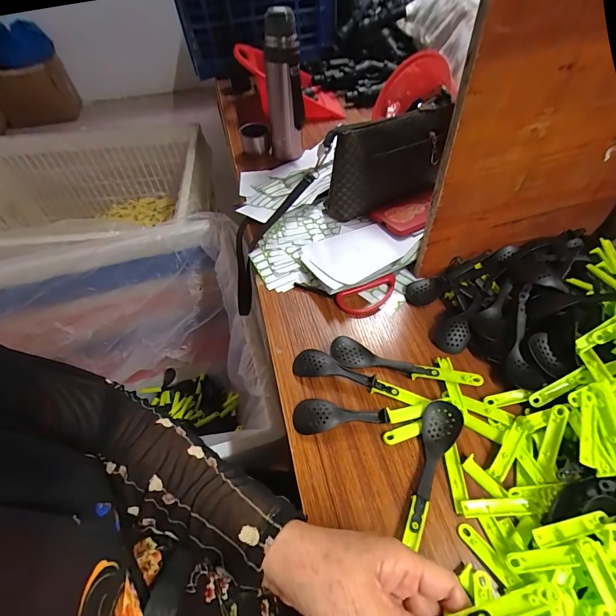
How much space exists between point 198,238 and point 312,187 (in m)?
0.447

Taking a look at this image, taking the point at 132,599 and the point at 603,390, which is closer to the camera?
the point at 132,599

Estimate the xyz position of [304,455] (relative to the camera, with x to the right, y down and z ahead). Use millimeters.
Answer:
(-3, 158, 369)

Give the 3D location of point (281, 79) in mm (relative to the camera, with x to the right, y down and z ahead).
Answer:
(-50, -430, 649)

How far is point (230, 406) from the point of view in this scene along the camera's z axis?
1.053 m

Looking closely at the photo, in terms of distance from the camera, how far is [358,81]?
951 mm

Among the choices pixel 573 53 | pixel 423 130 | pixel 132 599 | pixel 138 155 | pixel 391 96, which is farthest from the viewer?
pixel 138 155

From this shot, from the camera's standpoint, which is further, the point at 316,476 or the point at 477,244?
the point at 477,244

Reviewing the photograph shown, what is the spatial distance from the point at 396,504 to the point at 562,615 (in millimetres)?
138

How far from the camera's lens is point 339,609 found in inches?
8.57

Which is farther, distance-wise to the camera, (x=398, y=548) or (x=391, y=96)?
(x=391, y=96)

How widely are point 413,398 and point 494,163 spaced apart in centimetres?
29.0

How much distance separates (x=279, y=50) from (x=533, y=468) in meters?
0.737

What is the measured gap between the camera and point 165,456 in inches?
11.19

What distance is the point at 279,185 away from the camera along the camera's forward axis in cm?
66.0

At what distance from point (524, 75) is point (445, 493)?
0.420m

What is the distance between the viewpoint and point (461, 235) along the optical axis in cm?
47.6

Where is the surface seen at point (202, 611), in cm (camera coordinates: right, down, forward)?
(-9.3, 26.6, 30.0)

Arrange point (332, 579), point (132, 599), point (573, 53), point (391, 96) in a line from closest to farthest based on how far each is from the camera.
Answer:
1. point (332, 579)
2. point (132, 599)
3. point (573, 53)
4. point (391, 96)

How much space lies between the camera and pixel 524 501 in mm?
329

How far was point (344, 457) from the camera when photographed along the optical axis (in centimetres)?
36.5

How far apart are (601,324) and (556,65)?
0.915 ft

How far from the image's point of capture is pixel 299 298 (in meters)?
0.511
